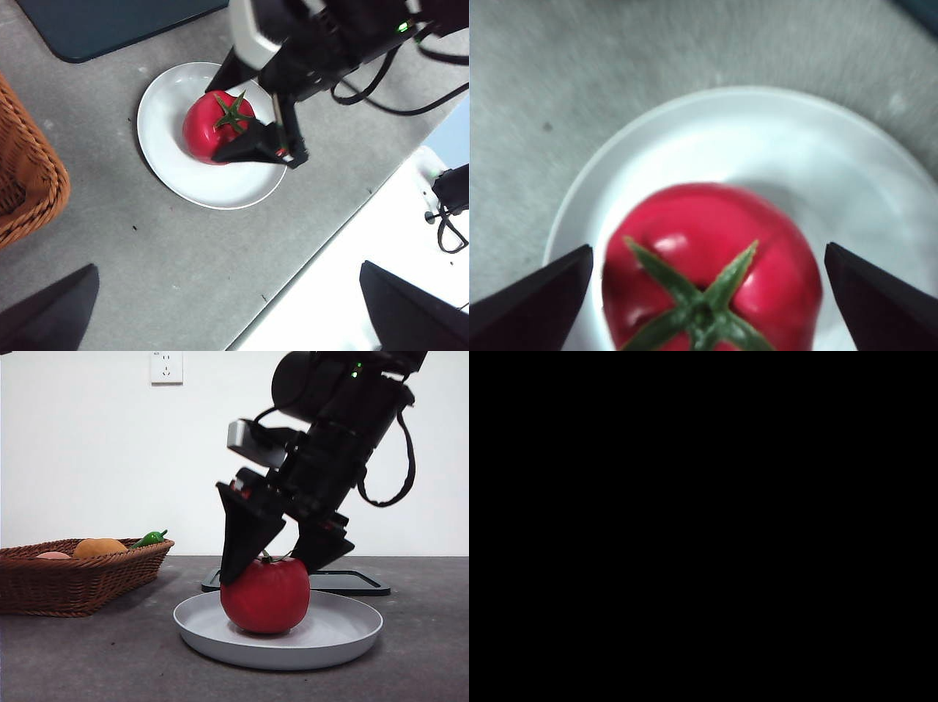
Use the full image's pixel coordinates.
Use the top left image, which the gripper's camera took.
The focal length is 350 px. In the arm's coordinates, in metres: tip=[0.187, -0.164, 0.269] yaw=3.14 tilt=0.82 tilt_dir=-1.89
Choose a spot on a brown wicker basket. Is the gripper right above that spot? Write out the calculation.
Brown wicker basket: at (7, 155)
Going straight down, the gripper lands at: (150, 317)
Offset right in the image ≈ -0.141 m
Offset up in the image ≈ 0.132 m
Image right, in the arm's axes = (cos(yaw), sin(yaw)) = (cos(3.14), sin(3.14)) = (-1.000, 0.002)
Image up, in the arm's axes = (-sin(yaw), cos(yaw)) = (-0.002, -1.000)
Move = offset right × image right + offset up × image up = -0.141 × (-1.000, 0.002) + 0.132 × (-0.002, -1.000) = (0.141, -0.132) m
Target = tip + move = (0.187, -0.164) + (0.141, -0.132) = (0.328, -0.296) m
Length of the move = √(0.141² + (-0.132)²) = 0.193 m
Lined up (within 0.02 m)? 0.193 ≥ 0.02, so no
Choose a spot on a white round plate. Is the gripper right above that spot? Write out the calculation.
White round plate: at (171, 155)
Going straight down, the gripper lands at: (150, 317)
Offset right in the image ≈ 0.007 m
Offset up in the image ≈ 0.170 m
Image right, in the arm's axes = (cos(yaw), sin(yaw)) = (cos(3.14), sin(3.14)) = (-1.000, 0.002)
Image up, in the arm's axes = (-sin(yaw), cos(yaw)) = (-0.002, -1.000)
Move = offset right × image right + offset up × image up = 0.007 × (-1.000, 0.002) + 0.170 × (-0.002, -1.000) = (-0.007, -0.170) m
Target = tip + move = (0.187, -0.164) + (-0.007, -0.170) = (0.180, -0.334) m
Length of the move = √((-0.007)² + (-0.170)²) = 0.170 m
Lined up (within 0.02 m)? 0.170 ≥ 0.02, so no
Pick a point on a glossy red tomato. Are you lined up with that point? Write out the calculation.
Glossy red tomato: at (210, 128)
Going straight down, the gripper lands at: (150, 317)
Offset right in the image ≈ 0.036 m
Offset up in the image ≈ 0.173 m
Image right, in the arm's axes = (cos(yaw), sin(yaw)) = (cos(3.14), sin(3.14)) = (-1.000, 0.002)
Image up, in the arm's axes = (-sin(yaw), cos(yaw)) = (-0.002, -1.000)
Move = offset right × image right + offset up × image up = 0.036 × (-1.000, 0.002) + 0.173 × (-0.002, -1.000) = (-0.036, -0.173) m
Target = tip + move = (0.187, -0.164) + (-0.036, -0.173) = (0.151, -0.337) m
Length of the move = √((-0.036)² + (-0.173)²) = 0.177 m
Lined up (within 0.02 m)? 0.177 ≥ 0.02, so no
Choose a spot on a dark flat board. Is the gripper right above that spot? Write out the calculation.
Dark flat board: at (117, 23)
Going straight down, the gripper lands at: (150, 317)
Offset right in the image ≈ -0.070 m
Offset up in the image ≈ 0.328 m
Image right, in the arm's axes = (cos(yaw), sin(yaw)) = (cos(3.14), sin(3.14)) = (-1.000, 0.002)
Image up, in the arm's axes = (-sin(yaw), cos(yaw)) = (-0.002, -1.000)
Move = offset right × image right + offset up × image up = -0.070 × (-1.000, 0.002) + 0.328 × (-0.002, -1.000) = (0.069, -0.328) m
Target = tip + move = (0.187, -0.164) + (0.069, -0.328) = (0.256, -0.492) m
Length of the move = √(0.069² + (-0.328)²) = 0.335 m
Lined up (within 0.02 m)? 0.335 ≥ 0.02, so no
